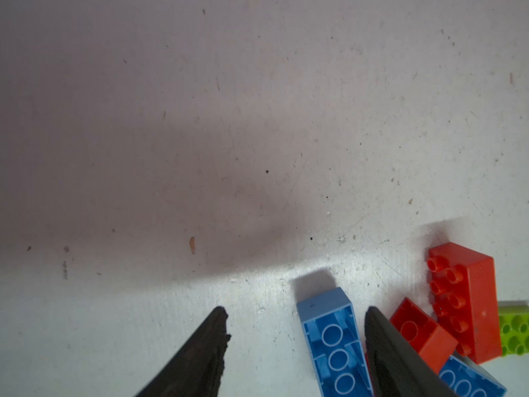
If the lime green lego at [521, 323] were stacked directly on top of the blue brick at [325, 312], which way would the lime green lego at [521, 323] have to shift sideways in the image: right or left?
left
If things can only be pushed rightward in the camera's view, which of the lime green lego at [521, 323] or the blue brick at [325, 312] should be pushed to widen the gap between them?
the lime green lego
